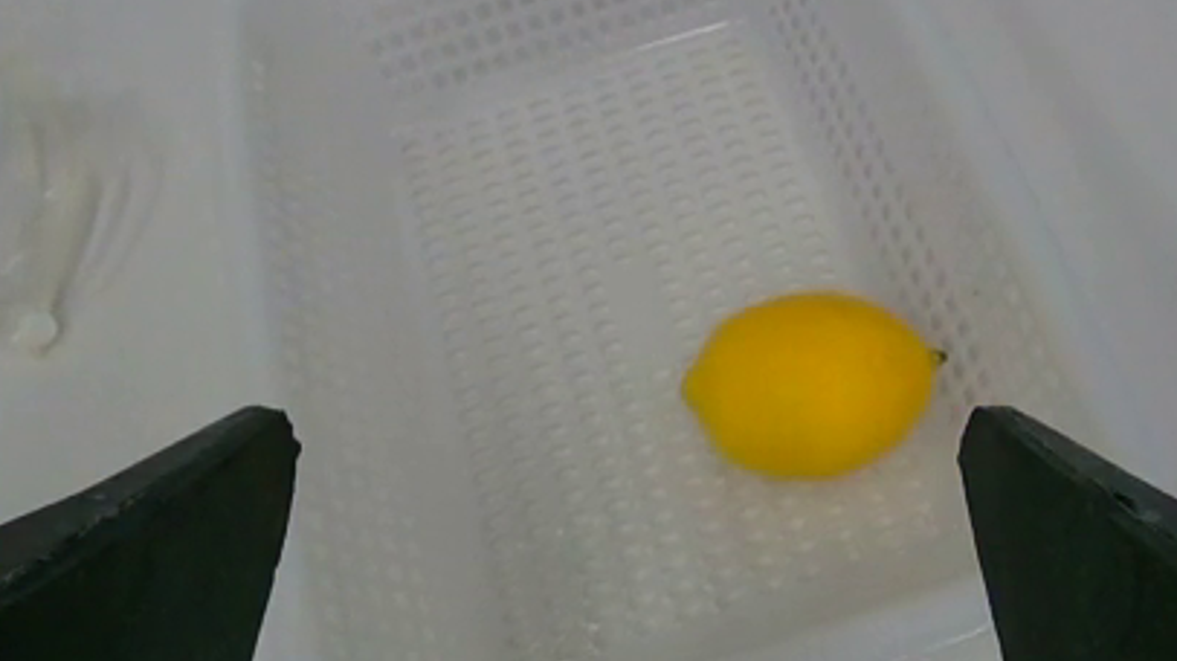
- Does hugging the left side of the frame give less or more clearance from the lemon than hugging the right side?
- More
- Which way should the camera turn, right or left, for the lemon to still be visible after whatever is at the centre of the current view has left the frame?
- Right
